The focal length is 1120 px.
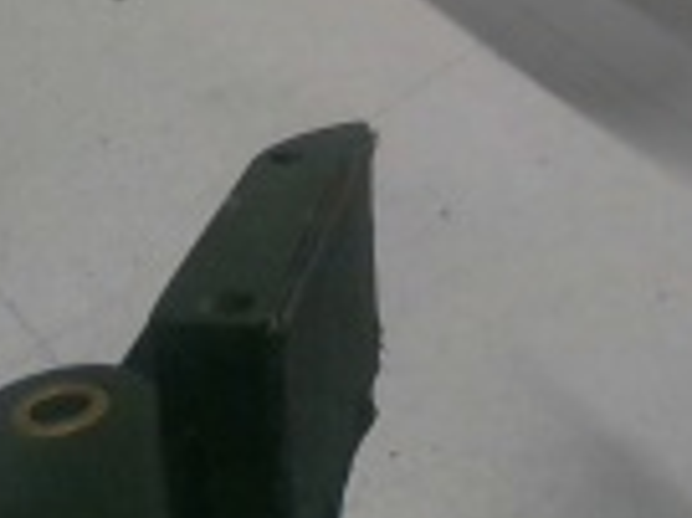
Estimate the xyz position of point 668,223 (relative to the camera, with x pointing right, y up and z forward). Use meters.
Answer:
(0.048, 0.005, 0.159)

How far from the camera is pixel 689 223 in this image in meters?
0.16

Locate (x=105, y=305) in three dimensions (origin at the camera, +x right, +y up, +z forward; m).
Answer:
(-0.032, -0.006, 0.161)

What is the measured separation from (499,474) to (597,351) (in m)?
0.02

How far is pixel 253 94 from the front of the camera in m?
0.18

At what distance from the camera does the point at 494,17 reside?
186 millimetres

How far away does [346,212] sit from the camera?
0.09m

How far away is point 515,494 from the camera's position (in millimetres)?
139

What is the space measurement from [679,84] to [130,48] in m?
0.09

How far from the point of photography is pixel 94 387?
0.240 feet

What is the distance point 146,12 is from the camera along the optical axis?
0.19 meters

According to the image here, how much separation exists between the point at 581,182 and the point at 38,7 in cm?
9.7

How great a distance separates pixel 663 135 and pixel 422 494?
68mm

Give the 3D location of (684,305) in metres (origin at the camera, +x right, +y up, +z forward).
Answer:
(0.047, -0.007, 0.151)

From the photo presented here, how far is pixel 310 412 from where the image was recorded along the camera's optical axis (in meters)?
0.08

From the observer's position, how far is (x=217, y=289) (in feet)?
0.25
